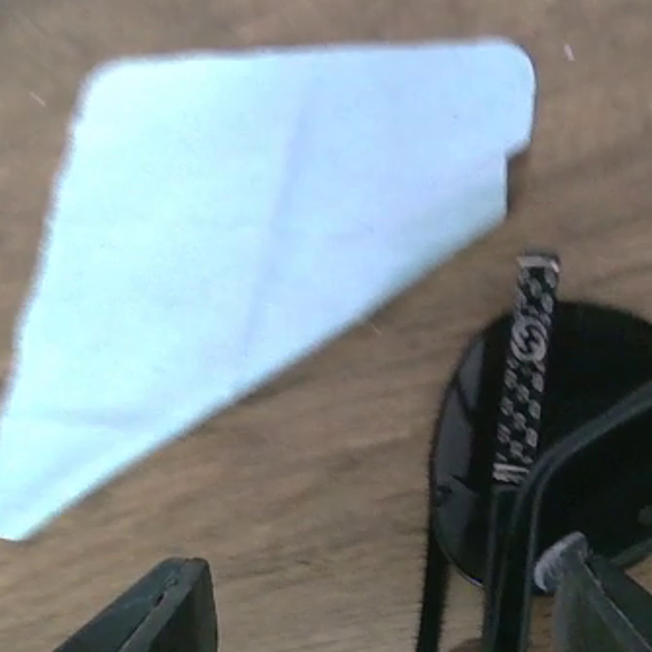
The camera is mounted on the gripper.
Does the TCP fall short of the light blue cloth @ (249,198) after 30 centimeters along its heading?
no
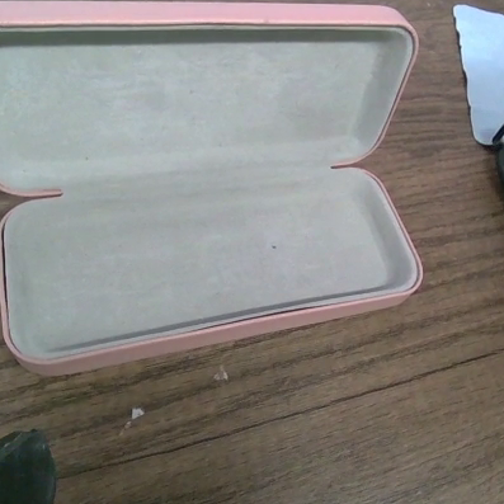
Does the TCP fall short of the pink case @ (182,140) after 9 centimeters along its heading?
yes
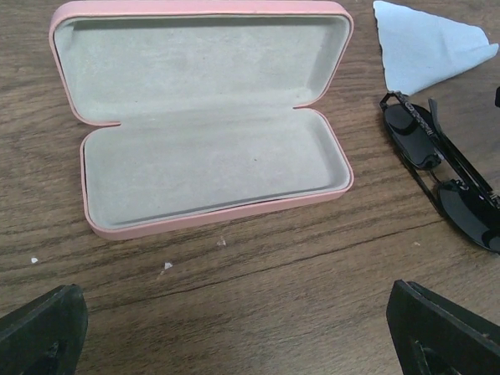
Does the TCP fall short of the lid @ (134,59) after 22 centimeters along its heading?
no
